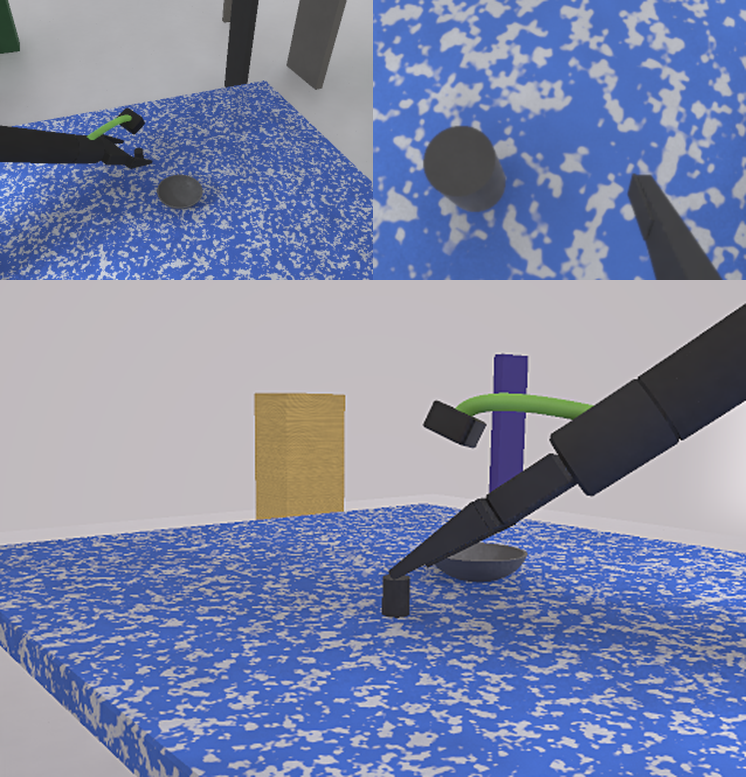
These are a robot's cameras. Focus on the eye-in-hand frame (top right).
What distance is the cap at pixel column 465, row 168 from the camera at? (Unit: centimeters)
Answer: 11 cm
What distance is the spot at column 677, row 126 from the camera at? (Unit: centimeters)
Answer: 15 cm
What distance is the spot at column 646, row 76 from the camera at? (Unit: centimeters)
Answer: 16 cm
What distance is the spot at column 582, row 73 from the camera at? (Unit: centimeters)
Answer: 16 cm
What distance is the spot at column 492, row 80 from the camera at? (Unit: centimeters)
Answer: 16 cm
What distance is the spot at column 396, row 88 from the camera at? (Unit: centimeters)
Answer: 15 cm
